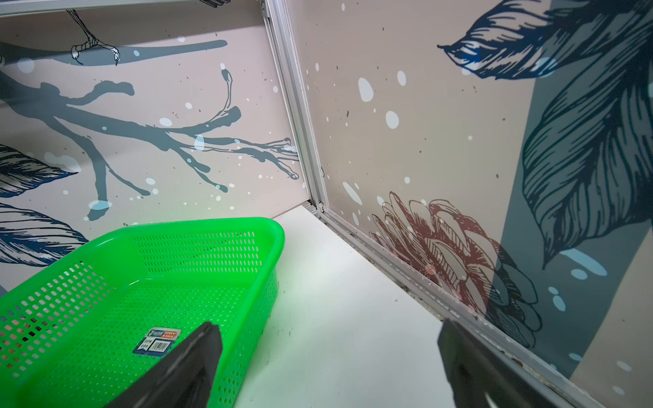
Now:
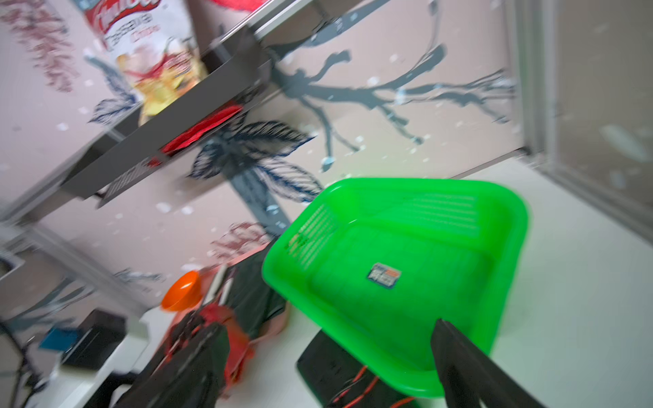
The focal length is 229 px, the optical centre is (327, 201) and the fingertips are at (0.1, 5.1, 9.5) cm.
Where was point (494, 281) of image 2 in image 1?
[242, 299]
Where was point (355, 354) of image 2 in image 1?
out of view
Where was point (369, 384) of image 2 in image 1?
out of view
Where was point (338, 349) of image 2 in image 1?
out of view
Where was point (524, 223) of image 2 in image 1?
[279, 244]
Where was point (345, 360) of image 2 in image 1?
out of view
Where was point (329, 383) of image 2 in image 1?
out of view
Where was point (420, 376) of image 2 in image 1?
out of view
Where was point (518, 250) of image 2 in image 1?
[269, 266]
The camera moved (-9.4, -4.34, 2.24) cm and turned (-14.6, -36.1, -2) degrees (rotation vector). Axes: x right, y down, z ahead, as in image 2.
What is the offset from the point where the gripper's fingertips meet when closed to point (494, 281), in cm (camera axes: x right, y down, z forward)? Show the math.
Match in image 1: (242, 299)
Lens distortion: small
Without the rotation = (242, 299) rotated by (14.6, 36.1, 2) degrees = (391, 232)
Shift in x = 391 - 494 = -103 px
Pixels from centre = 391 - 327 = 64 px
Depth = (focal length * move right - pixels from centre * move ahead) / shift = (229 * (-9.4) - 64 * 2.24) / (-103) = (-2152.6 - 143.36) / (-103) = -2295.96 / (-103) = 22.3 cm
Right of the camera ≈ 16.3 cm
Down from the camera ≈ 7.2 cm
From the fingertips = (right, down, depth) - fingertips = (16.3, 7.2, 22.3) - (0.1, 5.1, 9.5) = (16.2, 2.1, 12.8) cm
Is that point where the fingertips would close? no
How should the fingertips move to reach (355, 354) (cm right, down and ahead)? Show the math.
Match in image 1: out of view, so can't triangulate
Estimated depth ≈ 23.2 cm
Right of the camera ≈ 2.9 cm
Down from the camera ≈ 14.5 cm
From the fingertips = (right, down, depth) - fingertips = (2.9, 14.5, 23.2) - (0.1, 5.1, 9.5) = (2.8, 9.4, 13.7) cm
Is that point where the fingertips would close? no
